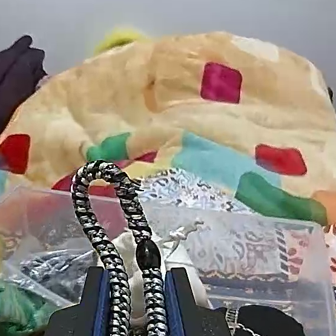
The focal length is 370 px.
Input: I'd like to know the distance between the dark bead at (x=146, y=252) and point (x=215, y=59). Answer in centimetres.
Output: 70.6 centimeters
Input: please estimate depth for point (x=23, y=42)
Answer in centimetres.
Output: 104.4 centimeters
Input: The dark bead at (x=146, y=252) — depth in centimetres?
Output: 13.8 centimeters
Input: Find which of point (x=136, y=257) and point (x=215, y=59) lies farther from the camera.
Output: Point (x=215, y=59)
